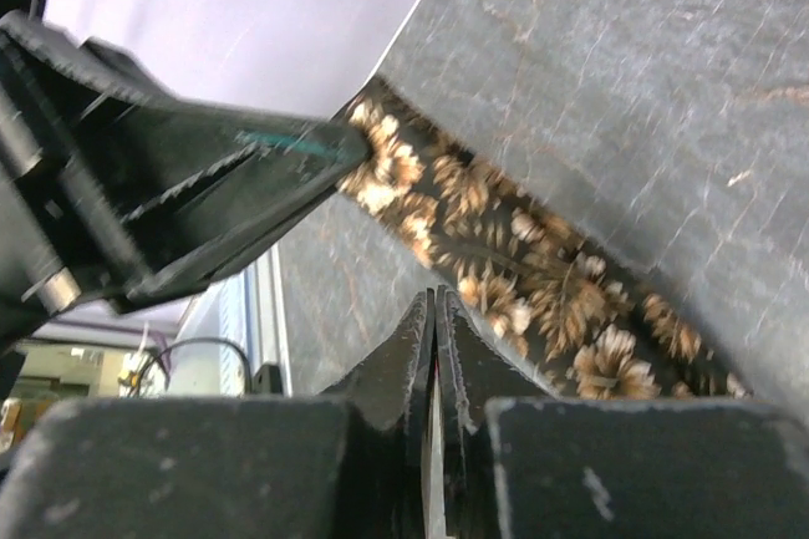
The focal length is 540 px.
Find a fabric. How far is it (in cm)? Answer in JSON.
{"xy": [581, 318], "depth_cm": 15.4}
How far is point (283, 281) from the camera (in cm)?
43.7
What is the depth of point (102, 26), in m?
0.388
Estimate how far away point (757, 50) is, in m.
0.169
